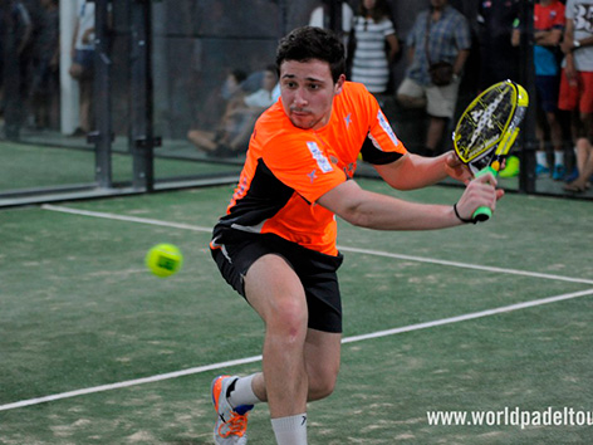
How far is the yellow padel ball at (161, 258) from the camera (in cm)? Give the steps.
Edges: (145, 260), (182, 260)
Real span ≈ 21.3 cm
Apparent span = 182 - 145 = 37 px
Focal length ≈ 1200 px
Distance = focal length * real span / apparent span = 1200 * 21.3 / 37 = 690.8 cm
